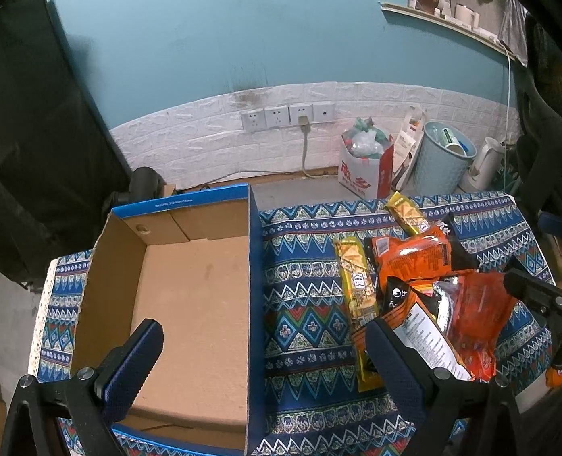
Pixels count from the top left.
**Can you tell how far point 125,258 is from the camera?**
341 millimetres

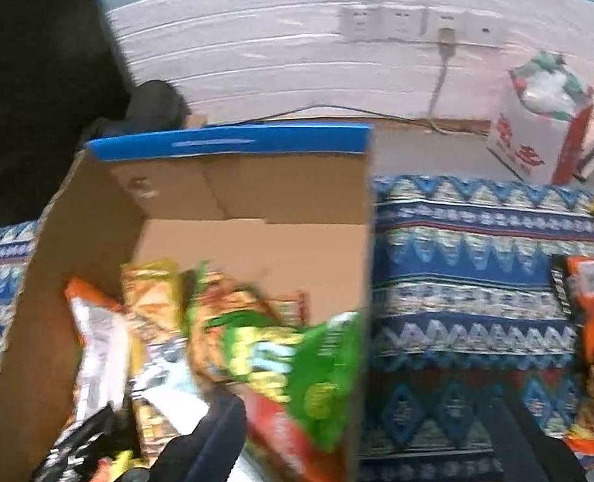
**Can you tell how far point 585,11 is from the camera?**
574 millimetres

